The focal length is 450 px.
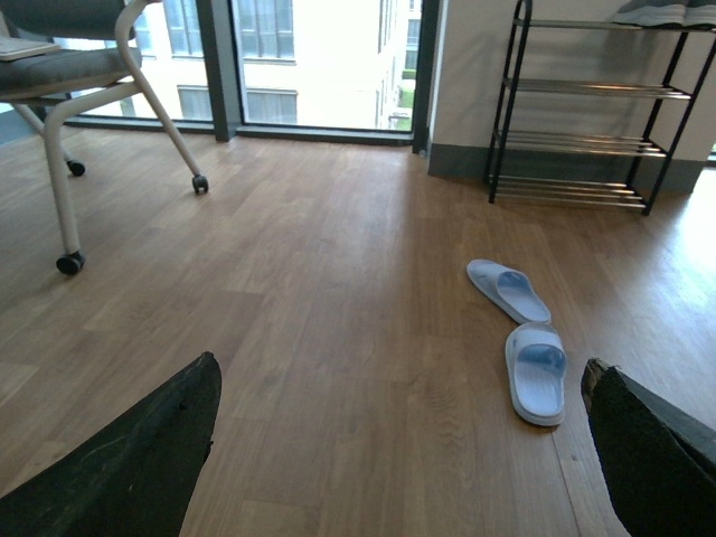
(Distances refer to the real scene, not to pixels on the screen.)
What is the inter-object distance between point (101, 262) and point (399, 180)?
3.204 ft

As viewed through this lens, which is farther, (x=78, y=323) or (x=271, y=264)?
(x=271, y=264)

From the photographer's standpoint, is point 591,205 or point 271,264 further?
point 591,205

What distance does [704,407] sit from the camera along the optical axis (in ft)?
2.404

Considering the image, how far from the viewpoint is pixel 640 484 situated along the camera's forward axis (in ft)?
0.264

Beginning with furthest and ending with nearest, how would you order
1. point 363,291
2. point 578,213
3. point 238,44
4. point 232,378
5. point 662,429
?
1. point 238,44
2. point 578,213
3. point 363,291
4. point 232,378
5. point 662,429

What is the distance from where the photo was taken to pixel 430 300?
3.221 ft

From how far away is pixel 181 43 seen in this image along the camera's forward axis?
79.79 inches

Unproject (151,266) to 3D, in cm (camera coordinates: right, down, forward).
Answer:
(-50.8, -1.7, 109.7)

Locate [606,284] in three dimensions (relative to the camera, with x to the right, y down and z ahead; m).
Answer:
(0.590, 0.026, 1.049)

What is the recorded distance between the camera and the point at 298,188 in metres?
1.527

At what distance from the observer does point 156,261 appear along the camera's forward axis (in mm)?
1118

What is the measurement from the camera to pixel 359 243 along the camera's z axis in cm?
119.9

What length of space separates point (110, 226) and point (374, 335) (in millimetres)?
885

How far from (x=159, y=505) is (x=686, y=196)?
6.014ft

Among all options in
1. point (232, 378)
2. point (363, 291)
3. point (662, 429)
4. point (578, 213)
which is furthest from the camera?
point (578, 213)

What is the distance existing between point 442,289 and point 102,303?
2.468 feet

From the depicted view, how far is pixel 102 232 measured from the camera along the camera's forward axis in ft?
4.114

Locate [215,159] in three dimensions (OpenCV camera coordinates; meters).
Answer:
(-0.569, -0.458, 1.780)

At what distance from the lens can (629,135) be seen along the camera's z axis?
1438mm

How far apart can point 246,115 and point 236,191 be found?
2.661ft

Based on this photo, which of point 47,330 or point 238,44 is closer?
point 47,330

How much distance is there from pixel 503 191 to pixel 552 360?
0.907 meters
